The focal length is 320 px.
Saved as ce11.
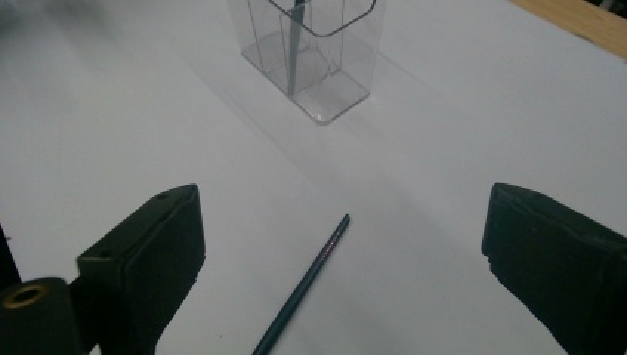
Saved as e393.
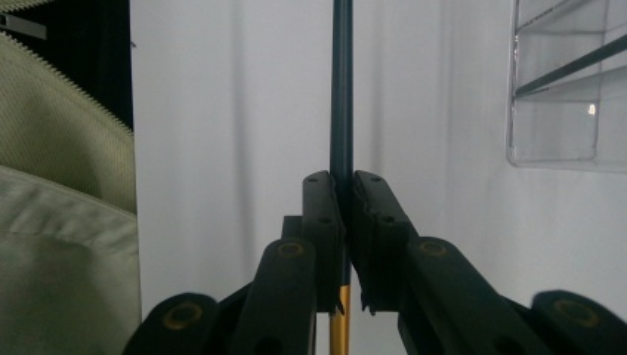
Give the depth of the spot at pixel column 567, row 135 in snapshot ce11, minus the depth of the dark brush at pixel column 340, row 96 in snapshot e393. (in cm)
17.5cm
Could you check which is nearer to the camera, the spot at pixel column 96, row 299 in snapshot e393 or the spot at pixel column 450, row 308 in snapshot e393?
The spot at pixel column 450, row 308 in snapshot e393
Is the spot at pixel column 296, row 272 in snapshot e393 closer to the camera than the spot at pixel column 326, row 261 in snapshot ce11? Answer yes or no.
Yes
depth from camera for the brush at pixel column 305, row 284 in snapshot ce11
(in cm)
20.4cm
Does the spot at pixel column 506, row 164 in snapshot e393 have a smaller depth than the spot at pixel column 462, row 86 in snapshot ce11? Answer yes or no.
Yes
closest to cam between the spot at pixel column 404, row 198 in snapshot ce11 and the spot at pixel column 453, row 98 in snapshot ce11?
The spot at pixel column 404, row 198 in snapshot ce11
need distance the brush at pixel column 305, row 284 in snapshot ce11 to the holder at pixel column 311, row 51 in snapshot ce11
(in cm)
14.9cm
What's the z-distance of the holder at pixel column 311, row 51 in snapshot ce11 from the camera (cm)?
20.5cm
